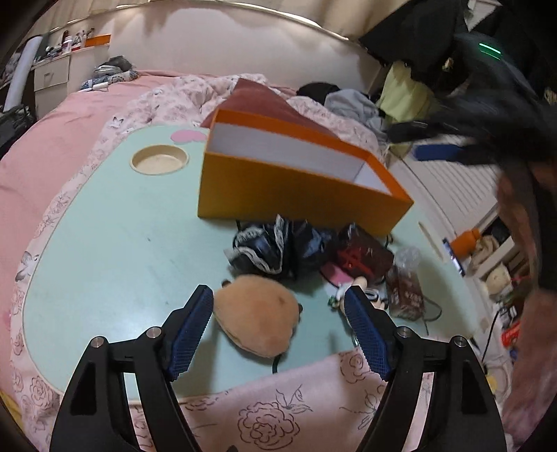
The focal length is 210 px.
How far back from the lens is pixel (250, 333)?
approx. 4.5 inches
Find the distance between pixel (215, 228) and the camera.
approx. 7.4 inches
Depth estimate for pixel (251, 298), please.
approx. 4.9 inches
Is pixel (153, 110) nearer to the camera than pixel (332, 215), or the other way round?
pixel (332, 215)
